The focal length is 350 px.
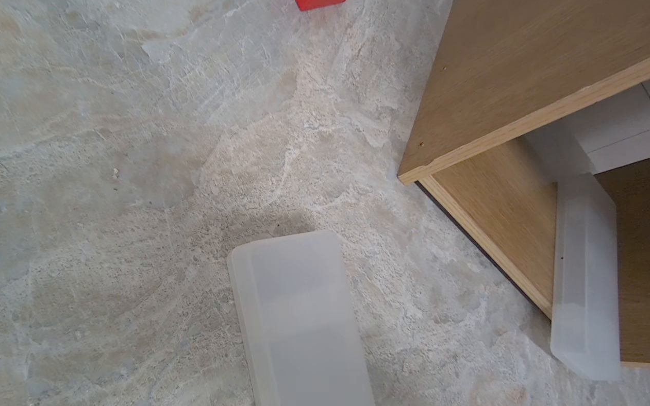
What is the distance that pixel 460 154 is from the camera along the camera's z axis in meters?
0.277

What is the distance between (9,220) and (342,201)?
0.202 m

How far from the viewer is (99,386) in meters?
0.133

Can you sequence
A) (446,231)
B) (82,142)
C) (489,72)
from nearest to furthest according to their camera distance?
(82,142), (489,72), (446,231)

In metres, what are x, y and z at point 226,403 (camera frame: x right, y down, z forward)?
(-0.052, 0.101, 0.168)

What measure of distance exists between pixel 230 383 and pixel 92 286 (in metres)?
0.087

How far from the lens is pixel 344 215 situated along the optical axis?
0.262m

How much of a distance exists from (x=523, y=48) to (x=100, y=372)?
329 millimetres

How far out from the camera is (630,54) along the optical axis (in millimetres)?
216

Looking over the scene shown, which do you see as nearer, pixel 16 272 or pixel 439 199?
pixel 16 272

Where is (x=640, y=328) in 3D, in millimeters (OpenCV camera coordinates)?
(307, 122, 408)

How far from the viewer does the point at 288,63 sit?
26.7 cm

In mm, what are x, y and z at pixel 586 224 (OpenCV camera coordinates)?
(246, 24, 398)

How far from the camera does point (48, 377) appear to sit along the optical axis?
12.2cm

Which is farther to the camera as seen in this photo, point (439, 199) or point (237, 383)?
point (439, 199)

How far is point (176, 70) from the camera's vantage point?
0.673ft

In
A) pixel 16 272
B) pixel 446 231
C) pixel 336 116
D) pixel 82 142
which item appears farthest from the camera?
pixel 446 231

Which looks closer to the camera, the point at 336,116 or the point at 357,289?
the point at 357,289

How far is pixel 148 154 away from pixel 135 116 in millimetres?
22

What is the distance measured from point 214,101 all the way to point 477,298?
276 millimetres

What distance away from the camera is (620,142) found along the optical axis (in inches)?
23.06

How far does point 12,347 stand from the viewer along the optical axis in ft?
0.383

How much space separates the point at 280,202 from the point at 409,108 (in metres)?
0.174
